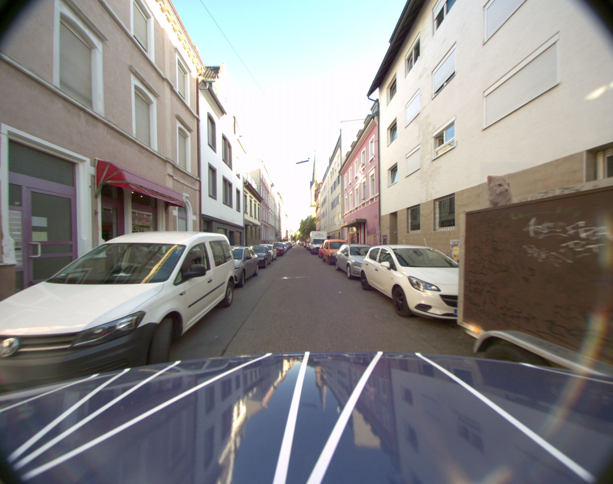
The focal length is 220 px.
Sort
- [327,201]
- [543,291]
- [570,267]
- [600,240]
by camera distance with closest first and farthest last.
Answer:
[600,240] → [570,267] → [543,291] → [327,201]

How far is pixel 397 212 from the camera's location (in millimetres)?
13463

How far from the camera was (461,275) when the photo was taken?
2.77 meters

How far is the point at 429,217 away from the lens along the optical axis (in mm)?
10018

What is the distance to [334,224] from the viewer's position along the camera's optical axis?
3633 centimetres

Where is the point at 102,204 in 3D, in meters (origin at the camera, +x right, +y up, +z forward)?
(-6.40, 1.23, 6.70)

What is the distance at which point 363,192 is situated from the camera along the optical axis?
66.7ft

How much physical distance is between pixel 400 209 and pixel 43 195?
46.5ft

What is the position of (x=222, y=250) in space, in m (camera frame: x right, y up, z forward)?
(-2.14, -0.15, 5.43)

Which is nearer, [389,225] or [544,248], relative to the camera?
[544,248]

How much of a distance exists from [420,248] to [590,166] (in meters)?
6.54

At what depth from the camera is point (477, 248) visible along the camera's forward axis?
255cm

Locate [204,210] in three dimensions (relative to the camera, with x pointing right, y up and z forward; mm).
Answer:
(-6369, 2076, 13237)

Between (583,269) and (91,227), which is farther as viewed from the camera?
(91,227)

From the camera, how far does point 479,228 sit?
8.32 feet

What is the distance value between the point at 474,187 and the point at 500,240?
6712mm

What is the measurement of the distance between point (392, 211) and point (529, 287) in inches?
506

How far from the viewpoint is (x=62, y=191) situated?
5.46 metres

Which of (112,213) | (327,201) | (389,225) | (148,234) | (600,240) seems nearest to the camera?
(600,240)

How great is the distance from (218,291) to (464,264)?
14.4 ft

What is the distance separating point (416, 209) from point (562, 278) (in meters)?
10.7

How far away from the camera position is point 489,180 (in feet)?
22.5

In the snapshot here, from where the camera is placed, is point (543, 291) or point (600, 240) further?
point (543, 291)
